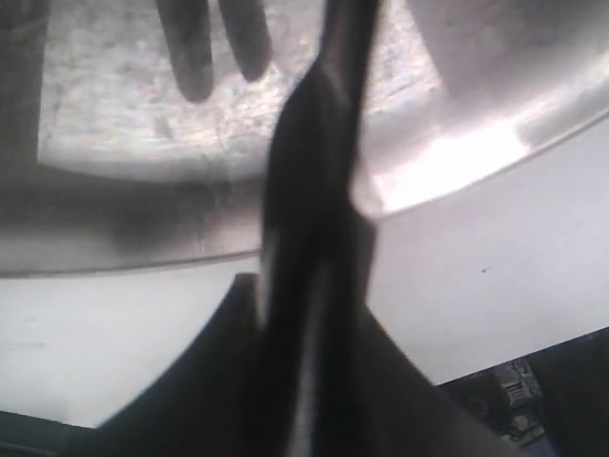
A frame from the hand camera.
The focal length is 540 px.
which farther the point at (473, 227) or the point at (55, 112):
The point at (473, 227)
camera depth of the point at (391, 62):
124mm
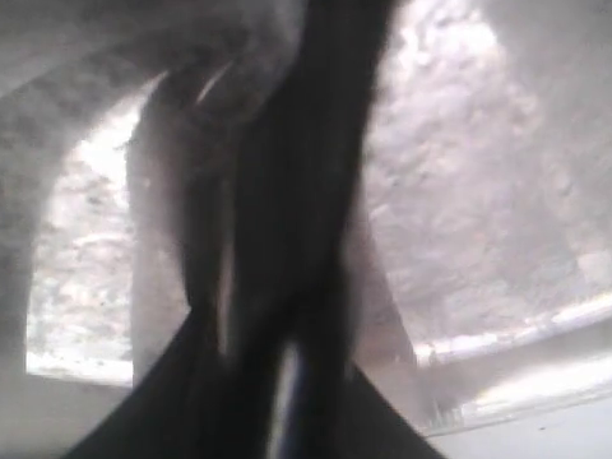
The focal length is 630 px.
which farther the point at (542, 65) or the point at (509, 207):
The point at (509, 207)
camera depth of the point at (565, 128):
104mm
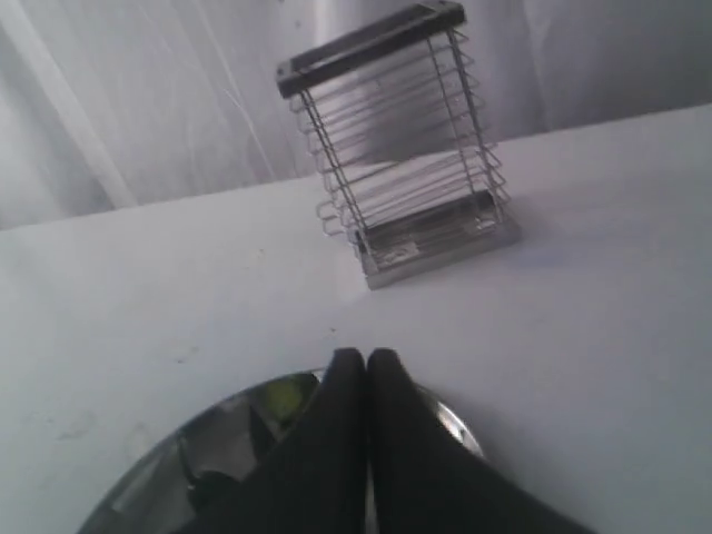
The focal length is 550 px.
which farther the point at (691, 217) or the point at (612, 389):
The point at (691, 217)
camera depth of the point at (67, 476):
384mm
